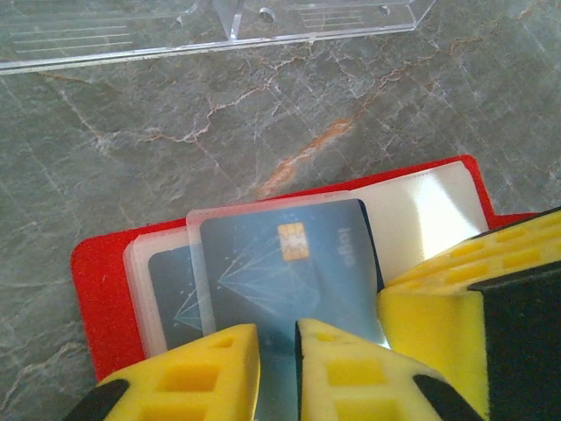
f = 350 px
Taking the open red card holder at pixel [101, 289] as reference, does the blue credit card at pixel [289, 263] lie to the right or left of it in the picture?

right

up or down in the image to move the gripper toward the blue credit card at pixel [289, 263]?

up

